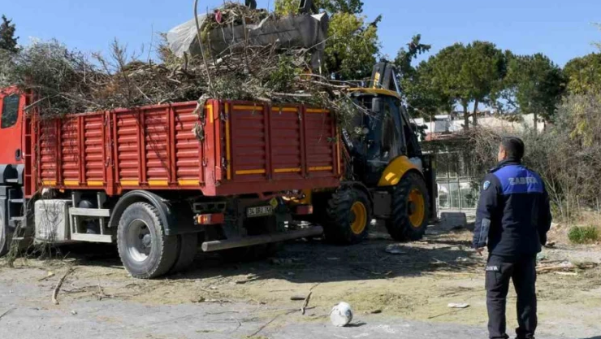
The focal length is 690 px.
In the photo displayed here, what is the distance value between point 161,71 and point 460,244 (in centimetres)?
594

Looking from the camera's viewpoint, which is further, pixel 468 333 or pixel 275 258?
pixel 275 258

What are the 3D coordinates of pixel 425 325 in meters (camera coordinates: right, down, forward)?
(1.16, 1.44, 6.40)

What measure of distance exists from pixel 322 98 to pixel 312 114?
0.26 metres

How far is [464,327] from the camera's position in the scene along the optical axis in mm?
6298

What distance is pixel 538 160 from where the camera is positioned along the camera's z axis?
631 inches

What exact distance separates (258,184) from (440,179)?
36.9 feet

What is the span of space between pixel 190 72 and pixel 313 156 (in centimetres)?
207

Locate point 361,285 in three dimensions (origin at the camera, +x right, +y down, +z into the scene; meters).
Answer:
(0.74, 1.42, 8.50)

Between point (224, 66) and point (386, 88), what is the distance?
16.5ft

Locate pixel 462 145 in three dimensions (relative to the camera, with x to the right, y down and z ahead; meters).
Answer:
(4.33, -0.63, 18.38)

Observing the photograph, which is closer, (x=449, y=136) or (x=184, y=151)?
(x=184, y=151)

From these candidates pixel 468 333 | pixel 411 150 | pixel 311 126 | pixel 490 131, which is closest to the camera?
pixel 468 333

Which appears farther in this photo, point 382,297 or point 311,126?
point 311,126

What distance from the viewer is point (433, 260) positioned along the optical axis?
10.3 metres

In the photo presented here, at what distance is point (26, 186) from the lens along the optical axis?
10.9 m

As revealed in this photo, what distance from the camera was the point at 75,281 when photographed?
30.8 ft

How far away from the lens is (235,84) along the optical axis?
8697 millimetres

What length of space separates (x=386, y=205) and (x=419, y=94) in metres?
8.01

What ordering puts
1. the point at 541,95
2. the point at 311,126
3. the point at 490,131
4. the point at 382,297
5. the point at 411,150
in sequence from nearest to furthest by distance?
the point at 382,297 < the point at 311,126 < the point at 411,150 < the point at 490,131 < the point at 541,95

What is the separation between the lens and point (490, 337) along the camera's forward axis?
17.5 ft

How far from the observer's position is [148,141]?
897 centimetres

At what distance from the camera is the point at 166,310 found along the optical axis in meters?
7.40
